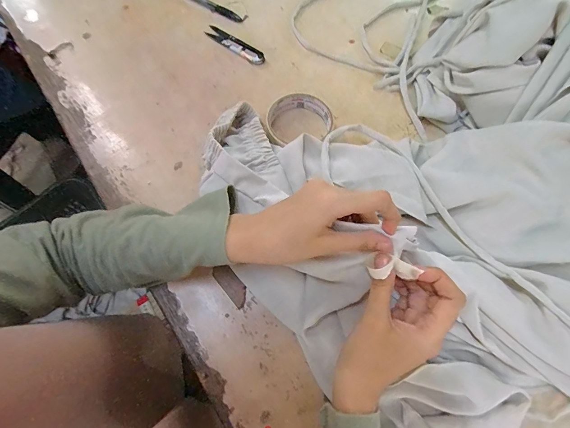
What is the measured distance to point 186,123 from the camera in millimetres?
413

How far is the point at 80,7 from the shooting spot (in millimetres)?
465

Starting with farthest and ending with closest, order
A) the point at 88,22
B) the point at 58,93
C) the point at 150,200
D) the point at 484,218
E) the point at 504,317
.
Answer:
the point at 88,22 → the point at 58,93 → the point at 150,200 → the point at 484,218 → the point at 504,317

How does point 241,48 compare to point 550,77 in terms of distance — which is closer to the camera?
point 550,77

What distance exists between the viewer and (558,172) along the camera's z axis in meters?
0.326

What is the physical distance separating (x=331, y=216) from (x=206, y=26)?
0.390 metres

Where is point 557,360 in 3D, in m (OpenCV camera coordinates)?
(0.264, 0.142, 0.299)

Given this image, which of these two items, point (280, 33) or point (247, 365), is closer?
point (247, 365)

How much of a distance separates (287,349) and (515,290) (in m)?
0.245

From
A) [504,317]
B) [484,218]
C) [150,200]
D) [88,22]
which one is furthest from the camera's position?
[88,22]

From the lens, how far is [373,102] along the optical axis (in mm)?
423

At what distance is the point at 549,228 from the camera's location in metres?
0.329

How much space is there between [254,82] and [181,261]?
0.275 meters

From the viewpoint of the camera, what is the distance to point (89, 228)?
0.991ft

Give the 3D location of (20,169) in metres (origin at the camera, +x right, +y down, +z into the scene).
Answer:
(-0.989, -0.166, 1.151)

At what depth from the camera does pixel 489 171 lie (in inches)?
13.26

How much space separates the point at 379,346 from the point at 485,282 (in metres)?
0.141

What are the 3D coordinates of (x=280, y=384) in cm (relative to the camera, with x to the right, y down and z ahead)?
(-0.5, 17.0, 30.7)

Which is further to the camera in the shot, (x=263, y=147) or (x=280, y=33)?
(x=280, y=33)

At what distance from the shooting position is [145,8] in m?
0.482

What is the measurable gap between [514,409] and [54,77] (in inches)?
25.72

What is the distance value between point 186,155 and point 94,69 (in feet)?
0.650

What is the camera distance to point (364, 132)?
1.203ft
